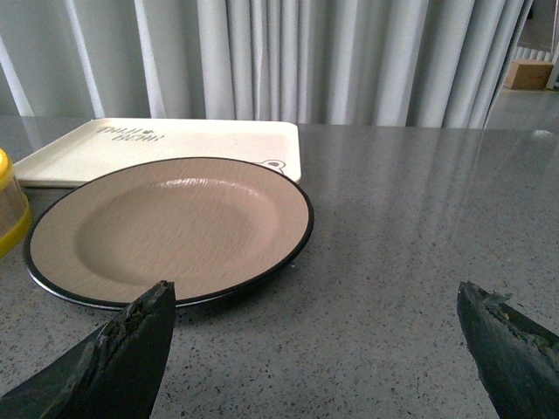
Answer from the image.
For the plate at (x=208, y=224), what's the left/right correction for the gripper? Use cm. 7.4 cm left
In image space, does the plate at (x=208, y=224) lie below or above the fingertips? Above
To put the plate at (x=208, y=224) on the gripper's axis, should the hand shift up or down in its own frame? Down
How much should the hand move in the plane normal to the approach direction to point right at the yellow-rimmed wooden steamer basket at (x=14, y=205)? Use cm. 26.3 cm left, 8.9 cm down
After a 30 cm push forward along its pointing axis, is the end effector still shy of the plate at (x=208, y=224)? No
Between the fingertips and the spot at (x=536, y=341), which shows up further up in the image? The fingertips
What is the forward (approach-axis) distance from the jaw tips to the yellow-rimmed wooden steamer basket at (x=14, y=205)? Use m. ~0.213 m
